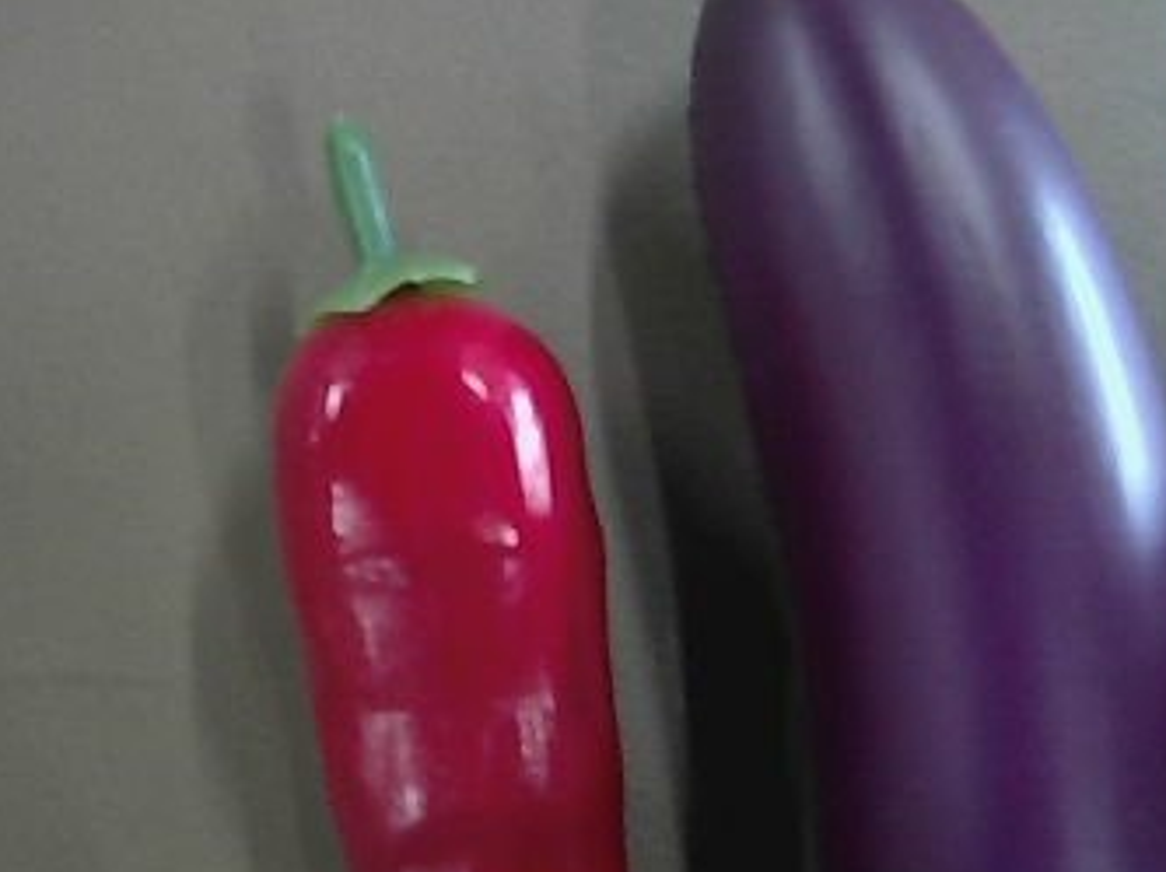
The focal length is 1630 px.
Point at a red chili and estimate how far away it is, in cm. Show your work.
Position in the image: (439, 530)
Endpoints: (324, 748), (613, 715)
Span in the image = sqrt((613 - 324)**2 + (748 - 715)**2) = 291 px
Physical span ~ 3.0 cm
Distance from the camera = focal length * physical span / span in the image = 1630 * 3.0 / 291 = 16.8 cm
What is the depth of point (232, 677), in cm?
18.9
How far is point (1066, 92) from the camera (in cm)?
20.0
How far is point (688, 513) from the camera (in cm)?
19.3
